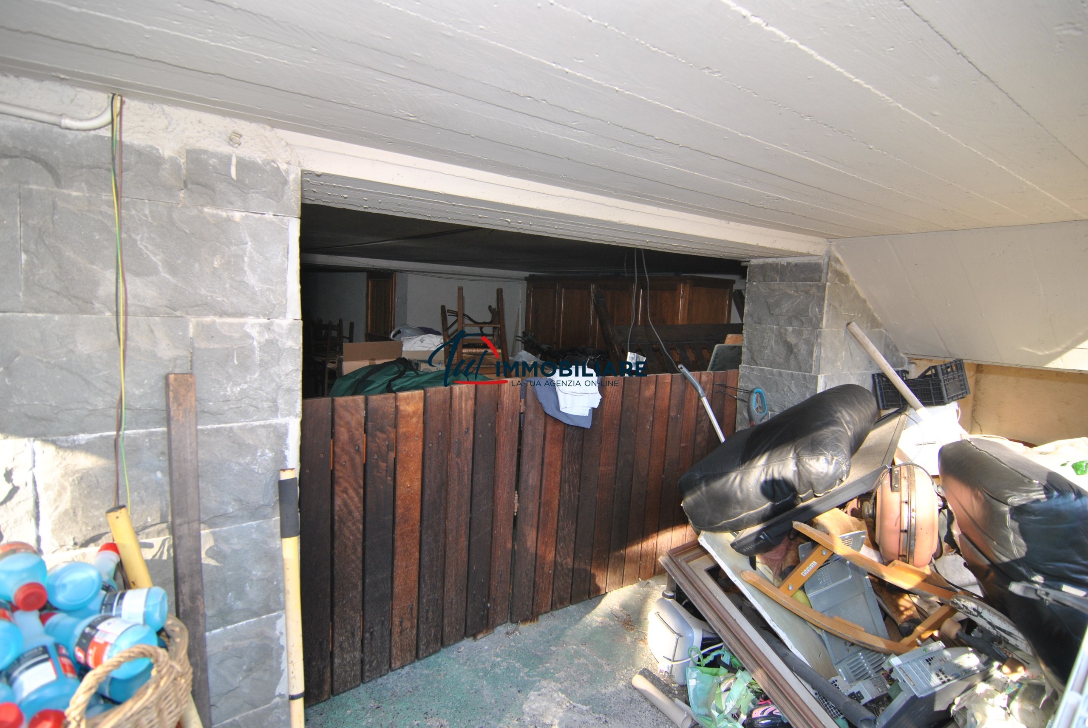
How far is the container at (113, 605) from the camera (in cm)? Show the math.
Endpoints: (70, 611), (161, 628)
Actual span ≈ 19.3 cm
Span in the image = √((161 − 70)² + (628 − 611)²) = 93 px
Focal length ≈ 540 px
Distance from the camera = focal length × actual span ÷ span in the image = 540 × 19.3 ÷ 93 = 112.1 cm
